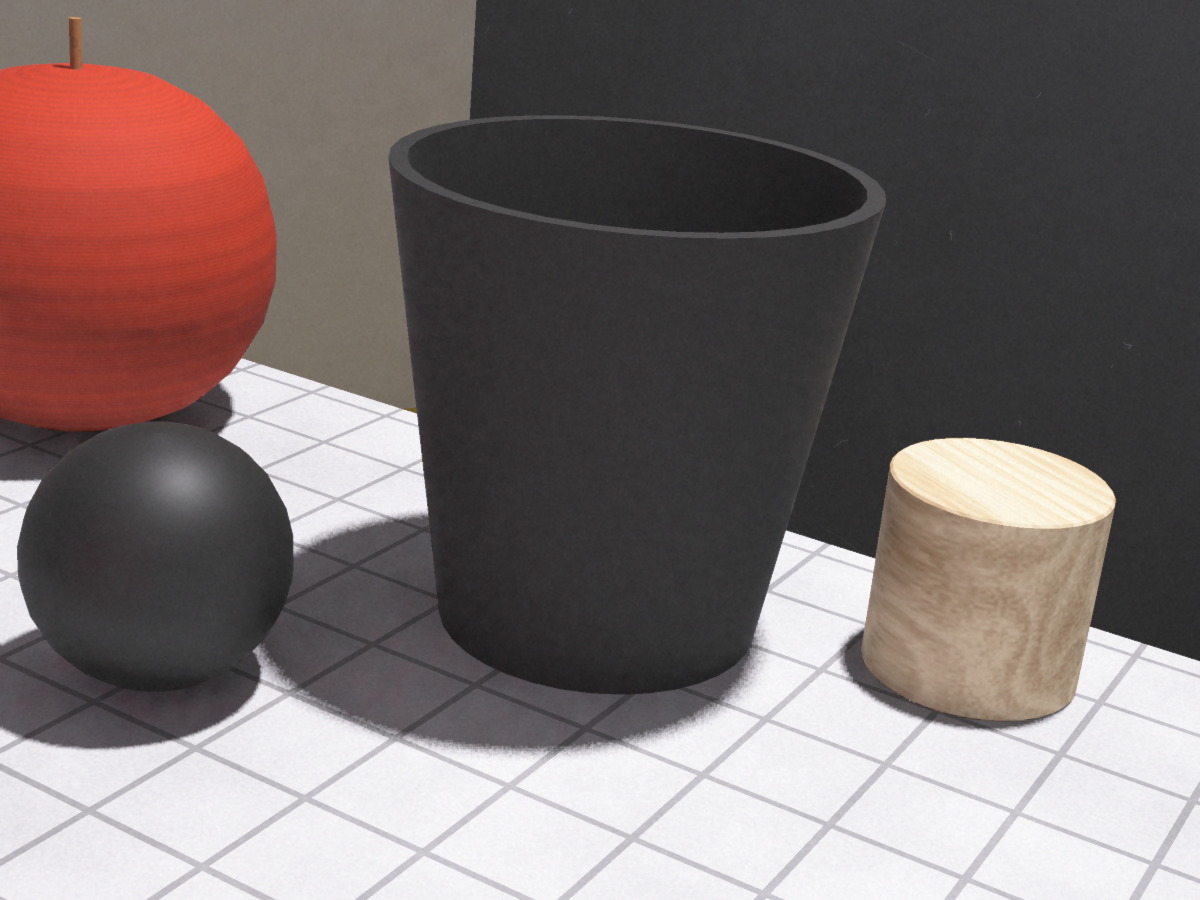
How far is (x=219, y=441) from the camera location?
11.11 inches

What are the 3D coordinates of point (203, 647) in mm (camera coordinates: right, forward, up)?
(-60, 273, -30)

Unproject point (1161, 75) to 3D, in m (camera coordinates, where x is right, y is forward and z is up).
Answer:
(0.182, 0.582, 0.121)

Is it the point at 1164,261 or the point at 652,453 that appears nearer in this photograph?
the point at 652,453

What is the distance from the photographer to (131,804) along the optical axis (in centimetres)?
25.9

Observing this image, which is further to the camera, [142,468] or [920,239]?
[920,239]

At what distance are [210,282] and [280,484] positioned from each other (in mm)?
43

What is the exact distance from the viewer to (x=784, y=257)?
0.873 feet

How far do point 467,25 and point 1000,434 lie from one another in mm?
2236

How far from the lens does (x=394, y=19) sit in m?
2.699

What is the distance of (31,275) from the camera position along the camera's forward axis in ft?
1.122

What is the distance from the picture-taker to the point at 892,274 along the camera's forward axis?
0.651 meters

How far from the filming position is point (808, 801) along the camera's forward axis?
0.275 m

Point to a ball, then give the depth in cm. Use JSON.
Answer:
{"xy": [155, 556], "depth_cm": 26.5}

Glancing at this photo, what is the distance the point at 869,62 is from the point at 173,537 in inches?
16.78

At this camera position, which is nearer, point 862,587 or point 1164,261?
point 862,587

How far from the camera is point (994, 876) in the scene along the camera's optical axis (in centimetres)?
26.1
